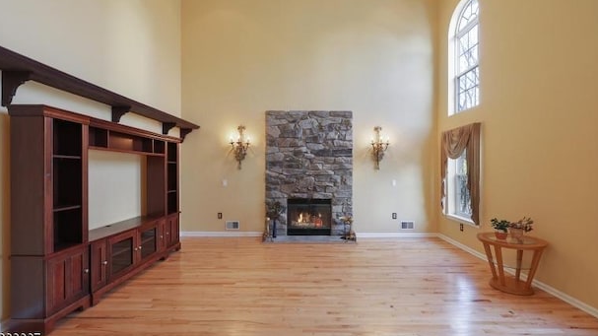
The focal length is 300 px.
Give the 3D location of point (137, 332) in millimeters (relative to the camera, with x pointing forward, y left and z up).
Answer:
(2567, 1393, -1420)

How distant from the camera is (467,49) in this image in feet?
17.3

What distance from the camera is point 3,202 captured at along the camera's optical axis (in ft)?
8.18

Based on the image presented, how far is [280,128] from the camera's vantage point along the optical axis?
613cm

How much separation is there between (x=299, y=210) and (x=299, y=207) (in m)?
0.06

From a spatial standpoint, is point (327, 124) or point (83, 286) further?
point (327, 124)

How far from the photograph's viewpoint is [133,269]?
3.72 meters

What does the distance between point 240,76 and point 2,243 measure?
4.62m

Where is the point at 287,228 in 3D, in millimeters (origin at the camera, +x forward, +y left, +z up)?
(6083, 240, -1235)

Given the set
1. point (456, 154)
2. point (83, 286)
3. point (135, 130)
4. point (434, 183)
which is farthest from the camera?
point (434, 183)

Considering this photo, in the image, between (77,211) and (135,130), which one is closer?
(77,211)

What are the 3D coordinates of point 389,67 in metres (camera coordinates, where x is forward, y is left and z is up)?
(6.09, -1.87, 2.07)

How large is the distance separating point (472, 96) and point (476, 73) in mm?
377

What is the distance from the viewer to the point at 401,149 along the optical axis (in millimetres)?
6113

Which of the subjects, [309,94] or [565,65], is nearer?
[565,65]

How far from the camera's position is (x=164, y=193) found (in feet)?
15.4

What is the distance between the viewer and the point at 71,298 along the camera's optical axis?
276cm

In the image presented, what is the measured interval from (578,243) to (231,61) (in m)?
6.06

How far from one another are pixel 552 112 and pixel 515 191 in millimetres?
1088

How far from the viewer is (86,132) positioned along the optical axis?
9.68 feet

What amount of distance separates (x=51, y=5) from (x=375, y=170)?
5.39 meters

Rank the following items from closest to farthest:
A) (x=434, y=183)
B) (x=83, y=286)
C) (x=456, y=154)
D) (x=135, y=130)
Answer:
(x=83, y=286), (x=135, y=130), (x=456, y=154), (x=434, y=183)

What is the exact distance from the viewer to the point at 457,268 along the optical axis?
163 inches
